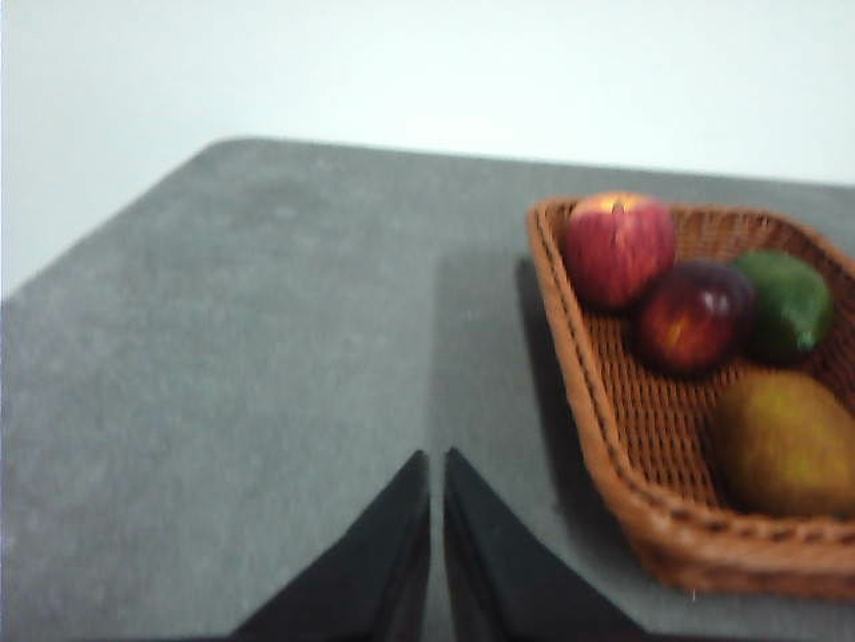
How much lateral travel brings the tool tip in line with the basket @ (643, 421)? Roughly is fine. 10 cm to the right.
How much lateral travel brings the tool tip in line with the green fruit @ (794, 317)? Roughly is fine. 19 cm to the right.
How much lateral travel brings the tool tip in line with the red fruit @ (619, 248)? Roughly is fine. 11 cm to the right.
From the camera, how far is the green fruit @ (794, 317)? Roughly is fine. ~33 cm.
So how far away from us is the basket @ (643, 421) in this picture? Roughly is fine. ~31 cm.
What advance is still needed to bring the fingertips level with the red fruit @ (619, 248)? Roughly is fine. ~25 cm.
